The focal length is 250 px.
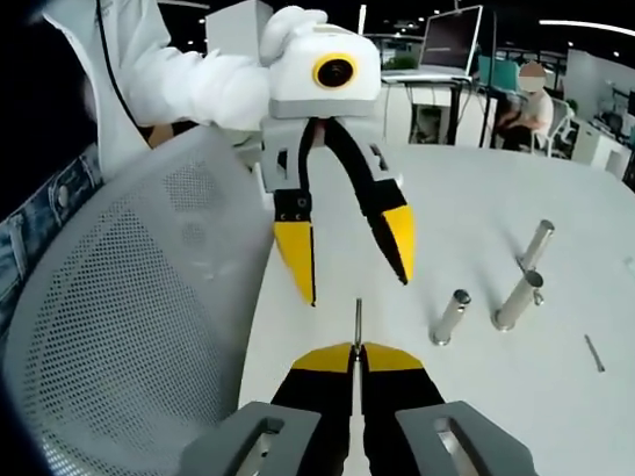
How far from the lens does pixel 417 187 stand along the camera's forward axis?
1.204 feet

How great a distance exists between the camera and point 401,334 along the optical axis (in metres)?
0.189

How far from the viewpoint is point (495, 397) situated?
0.407 ft

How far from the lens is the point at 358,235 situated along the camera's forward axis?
29.5cm

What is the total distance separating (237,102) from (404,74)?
0.493 metres

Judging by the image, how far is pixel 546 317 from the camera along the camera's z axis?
0.158m

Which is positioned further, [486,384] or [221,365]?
[221,365]

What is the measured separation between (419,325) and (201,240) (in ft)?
0.764

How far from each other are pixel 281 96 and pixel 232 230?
0.607 feet

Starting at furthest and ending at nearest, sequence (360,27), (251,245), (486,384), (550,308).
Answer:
(360,27), (251,245), (550,308), (486,384)

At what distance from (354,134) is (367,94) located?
3.1cm

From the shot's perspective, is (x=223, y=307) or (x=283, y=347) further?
(x=223, y=307)

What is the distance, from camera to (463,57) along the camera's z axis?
44.8 cm

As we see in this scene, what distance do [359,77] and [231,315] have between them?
0.808ft

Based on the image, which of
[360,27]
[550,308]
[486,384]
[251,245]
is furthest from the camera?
[360,27]

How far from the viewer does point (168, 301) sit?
0.194 m

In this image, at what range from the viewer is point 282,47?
12.7 centimetres

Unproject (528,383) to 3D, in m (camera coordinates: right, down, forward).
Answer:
(0.170, 0.124, 0.120)

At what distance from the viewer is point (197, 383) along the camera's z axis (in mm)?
179

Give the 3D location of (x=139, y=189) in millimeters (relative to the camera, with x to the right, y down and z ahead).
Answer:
(-173, -45, 190)

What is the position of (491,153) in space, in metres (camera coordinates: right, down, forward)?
(0.420, -0.209, 0.470)

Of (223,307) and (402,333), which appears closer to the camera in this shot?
(402,333)

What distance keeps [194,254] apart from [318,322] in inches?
5.67
